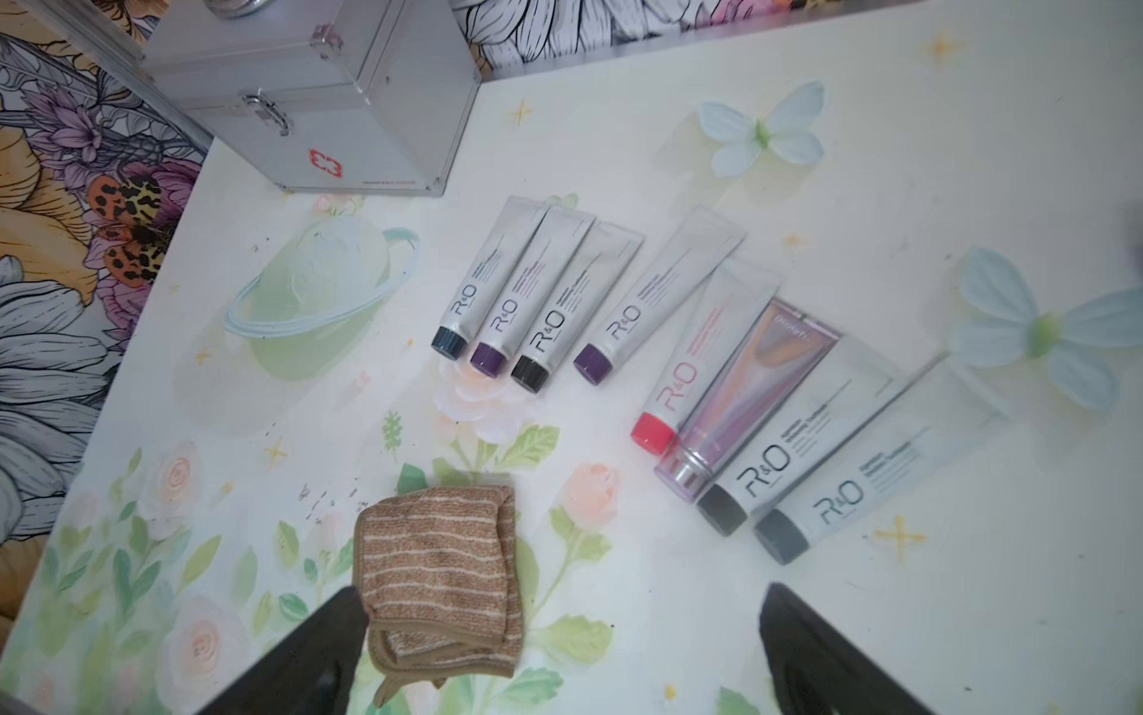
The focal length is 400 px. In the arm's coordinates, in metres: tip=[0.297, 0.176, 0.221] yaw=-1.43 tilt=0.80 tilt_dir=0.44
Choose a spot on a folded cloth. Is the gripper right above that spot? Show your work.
Folded cloth: at (439, 569)
Where the gripper would land: (650, 530)
Gap right in the image ≈ -0.150 m
Gap up in the image ≈ -0.027 m
Image right, in the arm's axes = (cos(yaw), sin(yaw)) = (cos(-1.43), sin(-1.43)) = (0.140, -0.990)
Image up, in the arm's axes = (-sin(yaw), cos(yaw)) = (0.990, 0.140)
Move = gap right × image right + gap up × image up = -0.150 × (0.140, -0.990) + (-0.027) × (0.990, 0.140) = (-0.048, 0.145) m
Goal = tip + move = (0.297, 0.176) + (-0.048, 0.145) = (0.249, 0.321) m
Length of the move = √((-0.048)² + 0.145²) = 0.153 m
Lined up (within 0.02 m)? 0.153 ≥ 0.02, so no
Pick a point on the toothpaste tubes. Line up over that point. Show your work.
Toothpaste tubes: at (548, 334)
Where the gripper would land: (650, 530)
Gap right in the image ≈ -0.075 m
Gap up in the image ≈ 0.145 m
Image right, in the arm's axes = (cos(yaw), sin(yaw)) = (cos(-1.43), sin(-1.43)) = (0.140, -0.990)
Image up, in the arm's axes = (-sin(yaw), cos(yaw)) = (0.990, 0.140)
Move = gap right × image right + gap up × image up = -0.075 × (0.140, -0.990) + 0.145 × (0.990, 0.140) = (0.133, 0.095) m
Goal = tip + move = (0.297, 0.176) + (0.133, 0.095) = (0.430, 0.271) m
Length of the move = √(0.133² + 0.095²) = 0.163 m
Lined up already (within 0.02 m)? 0.163 ≥ 0.02, so no
